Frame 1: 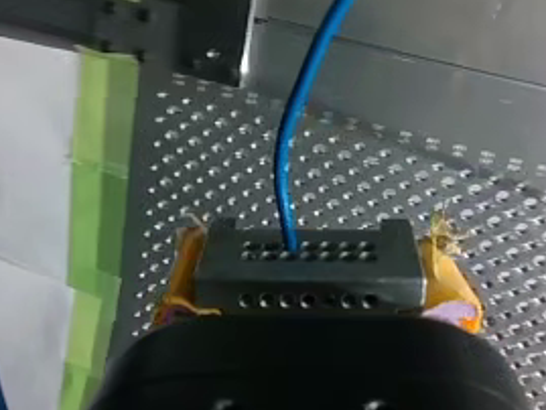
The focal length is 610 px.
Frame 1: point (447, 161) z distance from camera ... 45.6 cm
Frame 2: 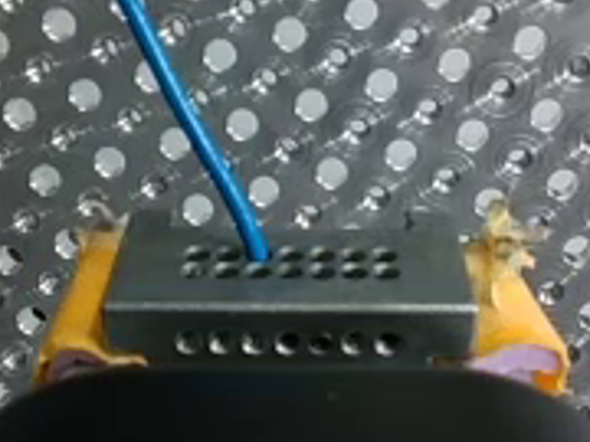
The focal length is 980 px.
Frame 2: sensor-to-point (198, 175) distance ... 27.9 cm
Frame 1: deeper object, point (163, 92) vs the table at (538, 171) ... Point (163, 92)
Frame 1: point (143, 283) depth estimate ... 56.6 cm
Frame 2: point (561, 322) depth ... 29.1 cm
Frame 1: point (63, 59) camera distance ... 52.5 cm
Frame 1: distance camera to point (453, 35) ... 43.0 cm
